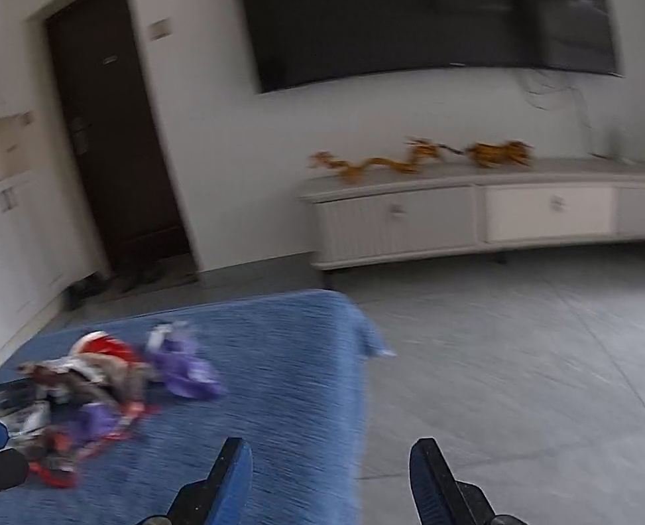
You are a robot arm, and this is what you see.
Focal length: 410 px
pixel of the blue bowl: not visible
3D distance between the point at (603, 327) and the point at (317, 406): 1.2m
pixel of the white cabinet: (504, 215)
